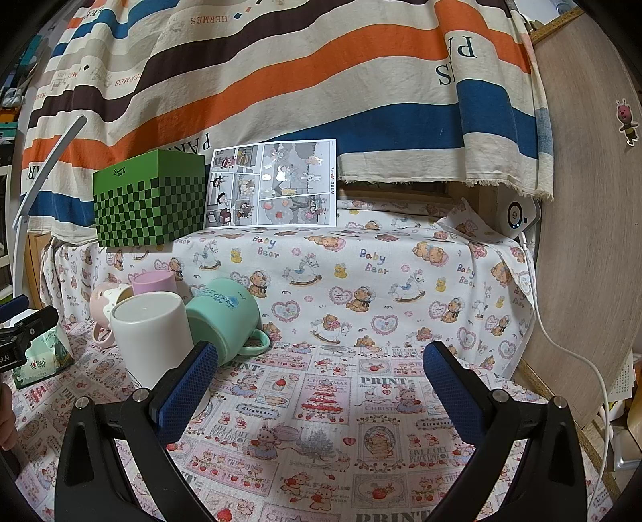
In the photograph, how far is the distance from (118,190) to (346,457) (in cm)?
43.5

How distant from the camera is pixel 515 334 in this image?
11.27 inches

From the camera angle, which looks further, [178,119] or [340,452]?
[178,119]

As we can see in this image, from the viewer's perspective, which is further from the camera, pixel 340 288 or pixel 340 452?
pixel 340 288

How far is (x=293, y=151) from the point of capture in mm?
384

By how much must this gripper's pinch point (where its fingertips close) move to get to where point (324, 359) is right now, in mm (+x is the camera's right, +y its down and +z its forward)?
(4, 75, 167)

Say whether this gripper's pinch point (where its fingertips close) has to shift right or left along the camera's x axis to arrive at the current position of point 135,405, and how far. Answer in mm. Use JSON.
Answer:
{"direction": "left", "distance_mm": 61}

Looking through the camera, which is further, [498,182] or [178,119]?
[178,119]

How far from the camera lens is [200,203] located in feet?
1.235

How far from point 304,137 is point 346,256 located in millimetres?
245

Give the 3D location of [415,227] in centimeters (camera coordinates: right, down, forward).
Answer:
(14.9, -6.7, 36.3)

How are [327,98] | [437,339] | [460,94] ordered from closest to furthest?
[460,94] → [437,339] → [327,98]

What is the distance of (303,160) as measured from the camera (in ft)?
1.258

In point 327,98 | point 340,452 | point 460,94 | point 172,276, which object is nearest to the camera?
point 340,452

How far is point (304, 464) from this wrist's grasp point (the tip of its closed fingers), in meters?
0.119

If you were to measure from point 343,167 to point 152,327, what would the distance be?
1.124ft

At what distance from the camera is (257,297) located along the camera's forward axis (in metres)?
0.314

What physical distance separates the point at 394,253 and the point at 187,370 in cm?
25.1

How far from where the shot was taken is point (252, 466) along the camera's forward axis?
143 millimetres

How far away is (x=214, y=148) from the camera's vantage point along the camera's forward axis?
393 millimetres

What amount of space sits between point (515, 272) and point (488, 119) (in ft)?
0.656

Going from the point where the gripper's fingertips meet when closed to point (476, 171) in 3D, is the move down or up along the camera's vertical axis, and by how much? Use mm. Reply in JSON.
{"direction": "up", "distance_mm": 136}

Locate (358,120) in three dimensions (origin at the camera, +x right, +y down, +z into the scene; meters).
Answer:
(0.056, -0.225, 0.317)

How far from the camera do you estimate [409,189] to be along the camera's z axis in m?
0.394

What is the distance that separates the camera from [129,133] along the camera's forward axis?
0.960 ft

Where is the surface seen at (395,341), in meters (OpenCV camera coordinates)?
(0.103, 0.098, 0.320)

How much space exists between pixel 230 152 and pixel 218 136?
4.8 centimetres
